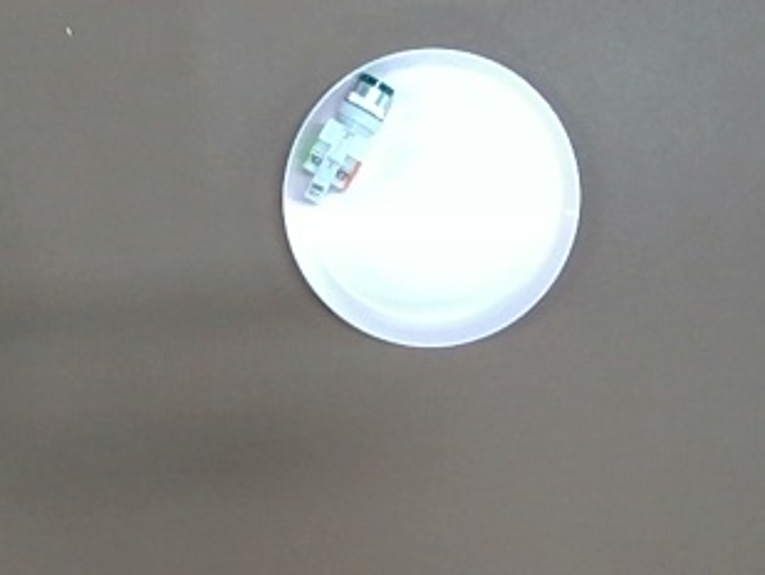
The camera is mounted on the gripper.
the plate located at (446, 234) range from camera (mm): 613
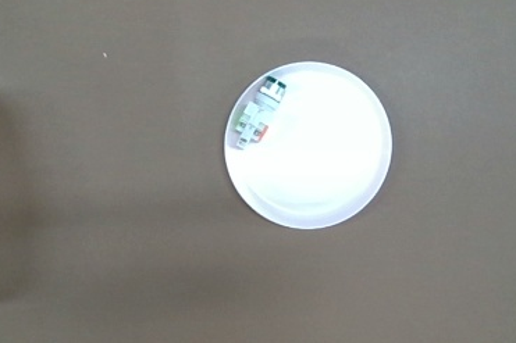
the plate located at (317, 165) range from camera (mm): 613
